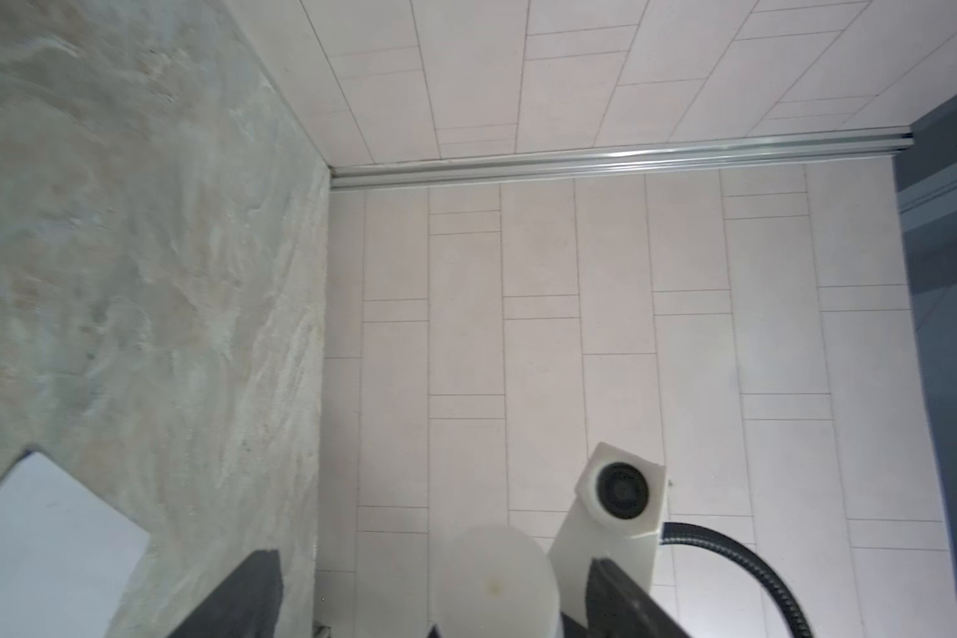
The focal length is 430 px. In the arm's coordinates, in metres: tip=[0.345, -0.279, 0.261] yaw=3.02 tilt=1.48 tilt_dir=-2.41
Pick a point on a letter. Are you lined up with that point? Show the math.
Letter: pixel (21, 567)
Where the gripper would land if lowered straight down: left of the picture
Offset right in the picture ≈ 0.135 m
Offset up in the picture ≈ -0.015 m
Picture right, in the arm's axes = (cos(yaw), sin(yaw)) = (cos(3.02), sin(3.02)) = (-0.993, 0.121)
Picture up, in the arm's axes = (-sin(yaw), cos(yaw)) = (-0.121, -0.993)
Move = offset right × picture right + offset up × picture up = 0.135 × (-0.993, 0.121) + (-0.015) × (-0.121, -0.993) = (-0.132, 0.031) m
New position = tip + move = (0.345, -0.279) + (-0.132, 0.031) = (0.213, -0.248) m
Length of the move = √((-0.132)² + 0.031²) = 0.136 m
Lined up (within 0.02 m)? 0.136 ≥ 0.02, so no
